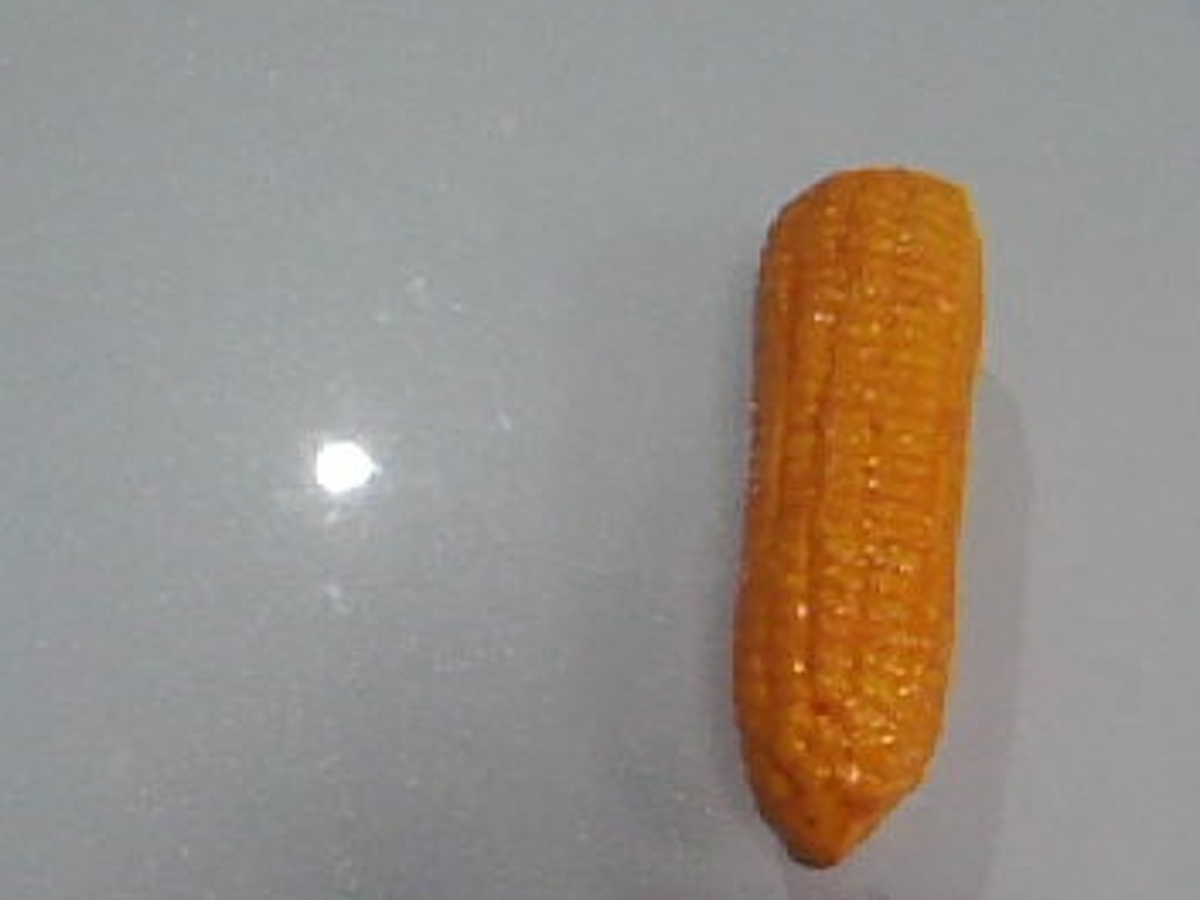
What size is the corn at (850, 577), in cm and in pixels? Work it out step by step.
Physical size ≈ 13.1 cm
Edges: (830, 865), (879, 171)
Apparent size = sqrt((879 - 830)^2 + (865 - 171)^2) = 696 px
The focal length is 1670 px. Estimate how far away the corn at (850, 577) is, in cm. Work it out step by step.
Depth = focal length * physical size / apparent size = 1670 * 13.1 / 696 = 31.4 cm
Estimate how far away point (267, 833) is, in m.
0.312
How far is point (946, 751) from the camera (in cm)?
31.6
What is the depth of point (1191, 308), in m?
0.357
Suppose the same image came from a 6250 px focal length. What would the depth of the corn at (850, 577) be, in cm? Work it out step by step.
Depth = focal length * physical size / apparent size = 6250 * 13.1 / 696 = 117.6 cm
